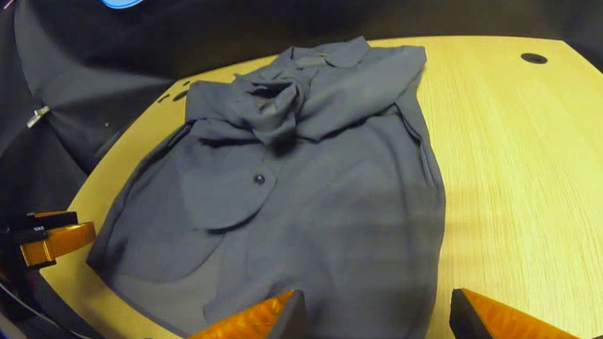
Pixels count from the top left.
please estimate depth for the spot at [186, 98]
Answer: around 50.3 cm
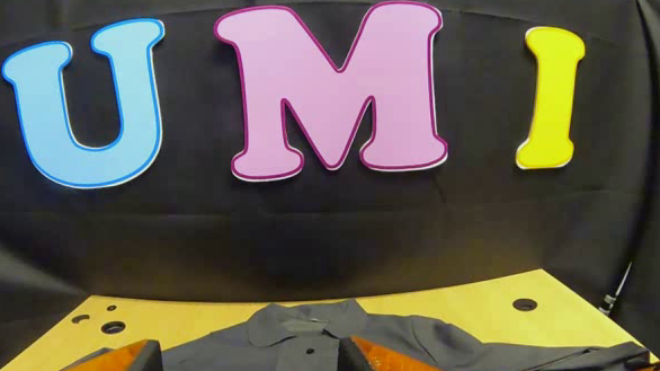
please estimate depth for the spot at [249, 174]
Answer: around 58.8 cm
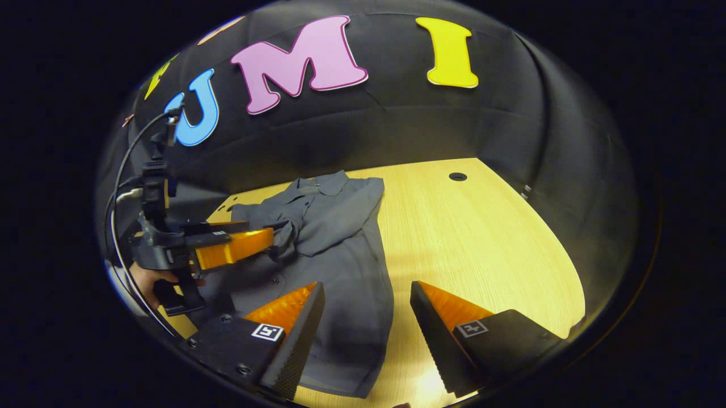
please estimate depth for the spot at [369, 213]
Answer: around 36.8 cm
